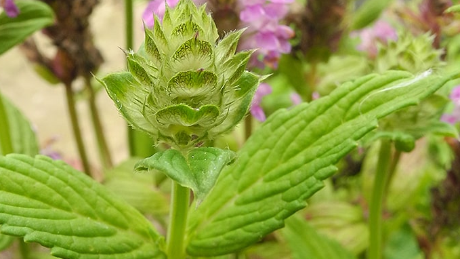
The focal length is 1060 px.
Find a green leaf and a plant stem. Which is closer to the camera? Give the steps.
Green leaf: pixel (297, 158), depth: about 18.9 cm
Plant stem: pixel (5, 150), depth: about 24.7 cm
Compare the depths: 18.9 < 24.7
Closer to the camera: green leaf
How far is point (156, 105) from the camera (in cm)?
17.7
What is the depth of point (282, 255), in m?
0.26
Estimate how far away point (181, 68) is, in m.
0.17
